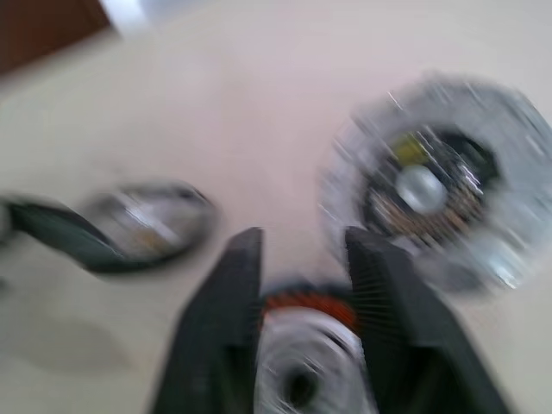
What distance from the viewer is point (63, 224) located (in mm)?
177

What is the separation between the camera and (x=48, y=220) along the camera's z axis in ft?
0.584

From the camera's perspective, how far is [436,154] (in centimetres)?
13.3

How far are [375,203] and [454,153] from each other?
0.036 m

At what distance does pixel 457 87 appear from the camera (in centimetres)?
12.6

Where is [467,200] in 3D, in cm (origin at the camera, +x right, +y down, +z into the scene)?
(7.3, -0.2, 12.6)

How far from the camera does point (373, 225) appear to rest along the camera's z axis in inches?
5.62

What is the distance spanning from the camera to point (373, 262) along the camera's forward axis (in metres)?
0.076

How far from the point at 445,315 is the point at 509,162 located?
3.40 inches

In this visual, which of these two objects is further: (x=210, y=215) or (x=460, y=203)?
(x=210, y=215)

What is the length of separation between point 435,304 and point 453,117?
0.300 ft

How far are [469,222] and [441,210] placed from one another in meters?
0.011

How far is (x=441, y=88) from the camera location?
5.09 inches

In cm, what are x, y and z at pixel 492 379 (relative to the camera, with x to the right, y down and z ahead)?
(3.8, 3.0, 5.8)

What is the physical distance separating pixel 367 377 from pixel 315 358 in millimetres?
54

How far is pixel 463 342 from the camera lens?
0.061 metres

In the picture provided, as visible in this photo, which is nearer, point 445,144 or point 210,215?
point 445,144

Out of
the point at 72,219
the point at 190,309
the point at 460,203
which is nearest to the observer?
the point at 190,309

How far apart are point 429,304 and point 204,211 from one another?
0.173m

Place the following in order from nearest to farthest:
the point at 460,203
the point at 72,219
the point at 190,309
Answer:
the point at 190,309
the point at 460,203
the point at 72,219

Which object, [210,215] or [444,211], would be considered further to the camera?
[210,215]

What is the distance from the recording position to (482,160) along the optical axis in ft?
0.410

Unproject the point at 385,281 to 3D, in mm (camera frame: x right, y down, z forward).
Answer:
(23, 15, 69)
